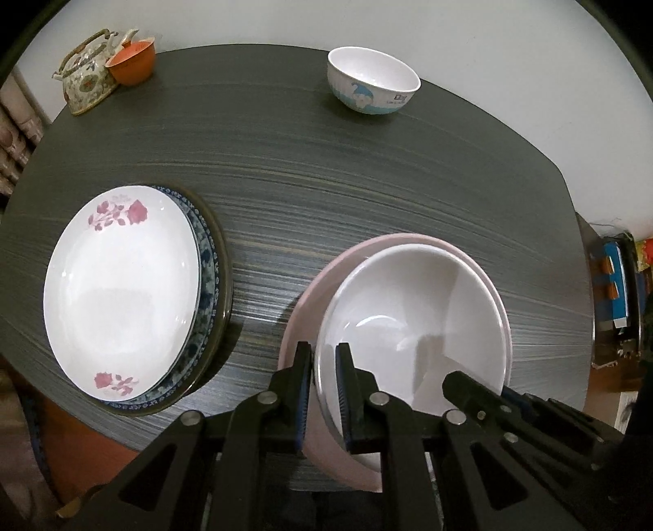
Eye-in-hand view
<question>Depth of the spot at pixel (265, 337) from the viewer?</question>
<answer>Around 18.6 cm.</answer>
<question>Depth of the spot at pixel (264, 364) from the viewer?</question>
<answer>Around 18.1 cm.</answer>
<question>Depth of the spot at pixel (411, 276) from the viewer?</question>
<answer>Around 13.5 cm.</answer>
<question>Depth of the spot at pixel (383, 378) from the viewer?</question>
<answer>Around 15.5 cm.</answer>
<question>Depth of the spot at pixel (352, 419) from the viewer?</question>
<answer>Around 7.1 cm.</answer>
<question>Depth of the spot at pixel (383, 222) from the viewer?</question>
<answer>Around 22.1 cm.</answer>
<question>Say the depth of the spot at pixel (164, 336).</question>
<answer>Around 14.7 cm.</answer>
